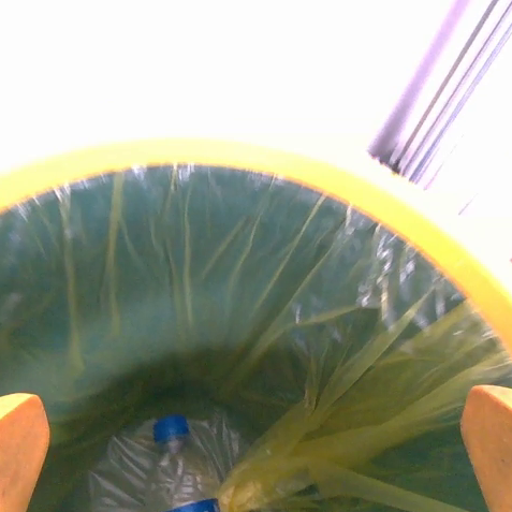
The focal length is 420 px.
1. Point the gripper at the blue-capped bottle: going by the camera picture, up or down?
Seen from the hand camera, aiming at the blue-capped bottle calls for a shift down.
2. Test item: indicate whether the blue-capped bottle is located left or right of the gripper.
To line up with the blue-capped bottle, the gripper must shift left.
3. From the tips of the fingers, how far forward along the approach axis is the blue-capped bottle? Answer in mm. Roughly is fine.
Measured along the approach axis, the fingertips are short of the blue-capped bottle by 166 millimetres.
